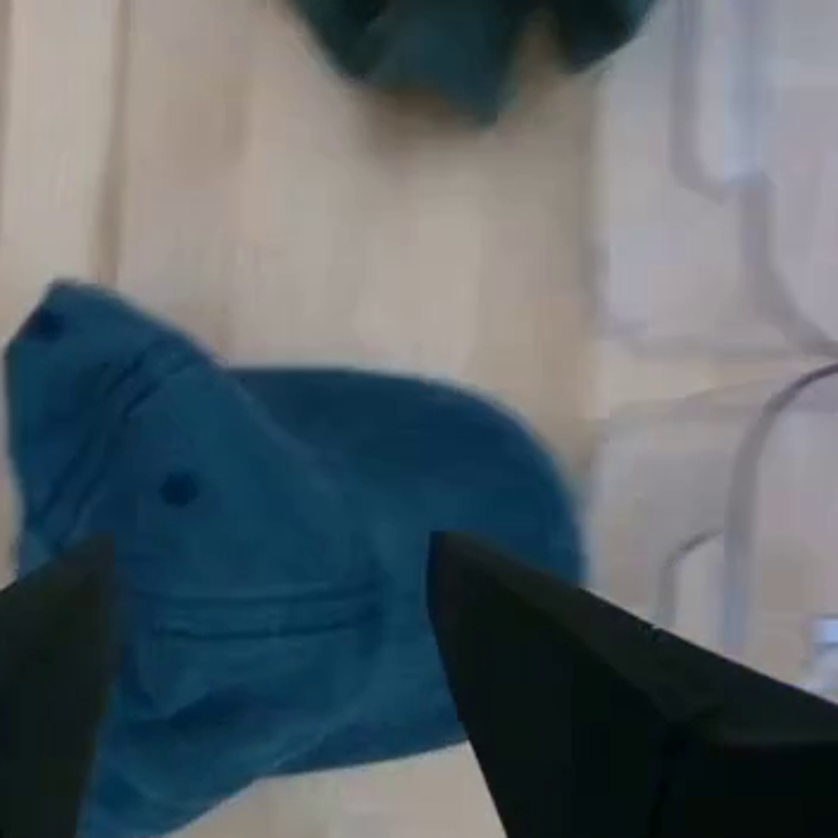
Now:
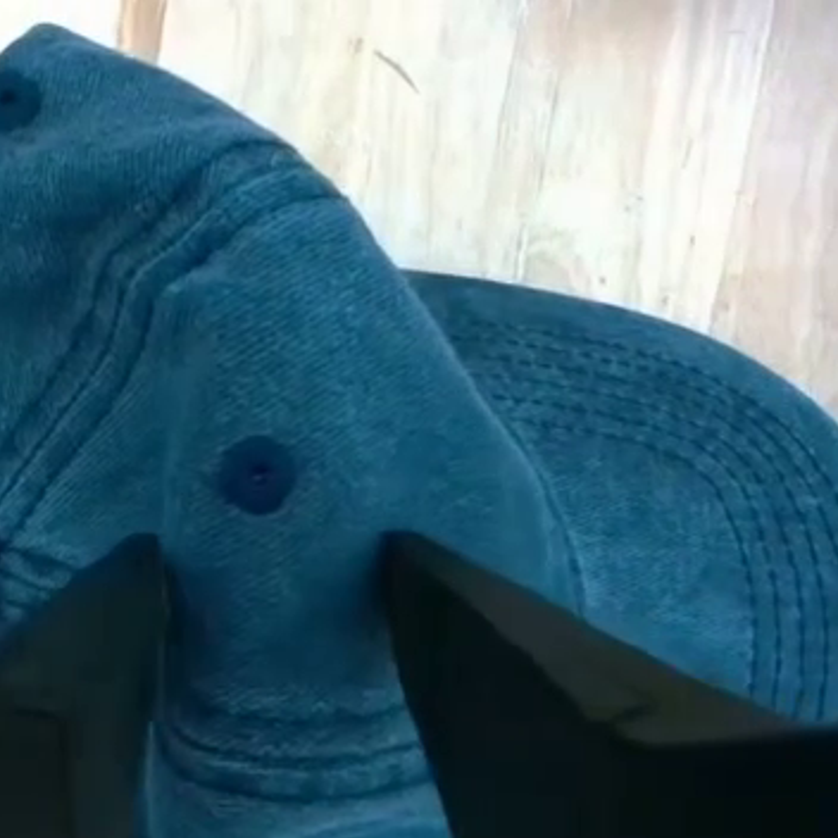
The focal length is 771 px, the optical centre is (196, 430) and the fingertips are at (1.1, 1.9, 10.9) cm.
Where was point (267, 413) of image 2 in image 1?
[184, 468]
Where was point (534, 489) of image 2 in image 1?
[324, 486]
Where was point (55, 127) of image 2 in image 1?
[71, 337]
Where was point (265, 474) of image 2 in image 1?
[186, 497]
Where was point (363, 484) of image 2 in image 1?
[232, 496]
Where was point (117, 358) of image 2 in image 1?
[108, 444]
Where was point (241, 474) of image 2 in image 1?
[172, 490]
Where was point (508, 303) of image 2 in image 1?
[335, 385]
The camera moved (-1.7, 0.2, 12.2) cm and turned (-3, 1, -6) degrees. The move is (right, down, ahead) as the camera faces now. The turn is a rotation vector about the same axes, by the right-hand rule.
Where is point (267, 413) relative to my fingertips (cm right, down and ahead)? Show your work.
Match in image 1: (184, 468)
Lens distortion: small
Corrected for the turn = (184, 468) rotated by (3, -1, 6) degrees = (169, 426)
Disparity in x = 169 - 267 = -98 px
Pixels from centre = 169 - 196 = -27 px
Depth = (focal length × move right - pixels from centre × move ahead) / disparity = (771 × (-1.7) - (-27) × 12.2) / (-98) = (-1310.7 - (-329.4)) / (-98) = -981.3 / (-98) = 10.0 cm
Right of the camera = (x - centre x) × depth / focal length = (267 - 196) × 10.0 / 771 = 0.9 cm
Down from the camera = (y - centre y) × depth / focal length = (413 - 430) × 10.0 / 771 = -0.2 cm
Offset = (right, down, depth) - fingertips = (0.9, -0.2, 10.0) - (1.1, 1.9, 10.9) = (-0.2, -2.1, -0.9) cm
Between the fingers? no
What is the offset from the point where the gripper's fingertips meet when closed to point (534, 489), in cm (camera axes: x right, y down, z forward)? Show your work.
Match in image 1: (324, 486)
Lens distortion: small
Corrected for the turn = (324, 486) rotated by (3, -1, 6) degrees = (305, 458)
Disparity in x = 305 - 534 = -229 px
Pixels from centre = 305 - 196 = 109 px
Depth = (focal length × move right - pixels from centre × move ahead) / disparity = (771 × (-1.7) - 109 × 12.2) / (-229) = (-1310.7 - 1329.8) / (-229) = -2640.5 / (-229) = 11.5 cm
Right of the camera = (x - centre x) × depth / focal length = (534 - 196) × 11.5 / 771 = 5.0 cm
Down from the camera = (y - centre y) × depth / focal length = (489 - 430) × 11.5 / 771 = 0.9 cm
Offset = (right, down, depth) - fingertips = (5.0, 0.9, 11.5) - (1.1, 1.9, 10.9) = (3.9, -1.0, 0.6) cm
Between the fingers? maybe
